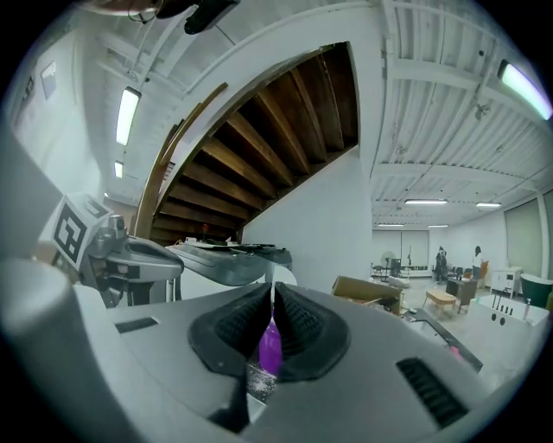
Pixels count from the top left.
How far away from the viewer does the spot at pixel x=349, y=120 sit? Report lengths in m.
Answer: 1.15 m
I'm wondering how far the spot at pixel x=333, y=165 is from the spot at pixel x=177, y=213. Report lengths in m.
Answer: 1.97 m
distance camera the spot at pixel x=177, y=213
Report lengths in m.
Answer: 1.23 m
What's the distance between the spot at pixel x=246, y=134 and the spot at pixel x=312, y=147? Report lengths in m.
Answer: 0.77 m
